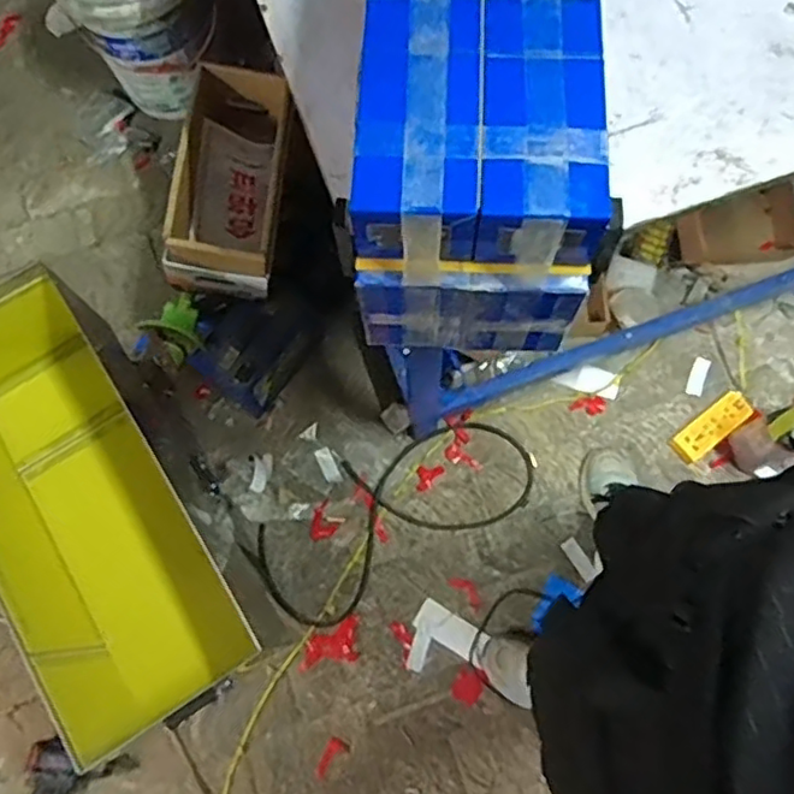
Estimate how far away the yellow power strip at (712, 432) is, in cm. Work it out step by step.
Opposite edges: (677, 455), (746, 397)
Actual size: about 18.2 cm
Apparent size = sqrt((746 - 677)^2 + (455 - 397)^2) = 90 px
Focal length: about 710 px
Depth = focal length * actual size / apparent size = 710 * 18.2 / 90 = 143.6 cm
